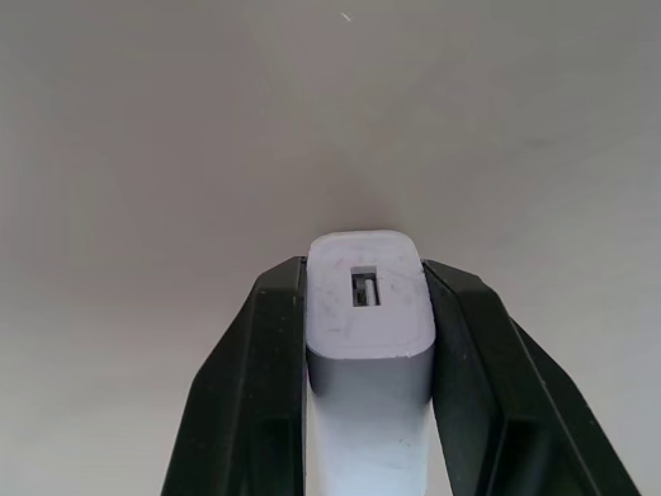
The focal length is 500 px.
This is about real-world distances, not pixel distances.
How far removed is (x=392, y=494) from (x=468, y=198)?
0.201 feet

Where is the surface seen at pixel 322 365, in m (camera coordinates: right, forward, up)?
(-0.001, 0.081, -0.019)

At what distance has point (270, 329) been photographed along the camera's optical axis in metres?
0.073

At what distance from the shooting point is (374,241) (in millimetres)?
96

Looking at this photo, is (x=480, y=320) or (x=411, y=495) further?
(x=411, y=495)

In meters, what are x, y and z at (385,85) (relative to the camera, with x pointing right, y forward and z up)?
(0.010, 0.090, 0.029)

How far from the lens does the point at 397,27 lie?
84 mm

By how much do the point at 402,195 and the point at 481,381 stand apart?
0.047 metres

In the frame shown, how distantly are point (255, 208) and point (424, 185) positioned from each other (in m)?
0.035

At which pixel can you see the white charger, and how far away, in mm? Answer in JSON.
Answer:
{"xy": [368, 350], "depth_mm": 80}

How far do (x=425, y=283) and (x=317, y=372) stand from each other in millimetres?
25

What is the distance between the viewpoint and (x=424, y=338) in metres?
0.082

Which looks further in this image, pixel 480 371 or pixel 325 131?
pixel 325 131

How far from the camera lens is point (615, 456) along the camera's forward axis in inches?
2.43

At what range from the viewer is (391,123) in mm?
95

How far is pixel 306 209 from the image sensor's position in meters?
0.105

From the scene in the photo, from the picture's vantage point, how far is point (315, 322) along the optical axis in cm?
8.4
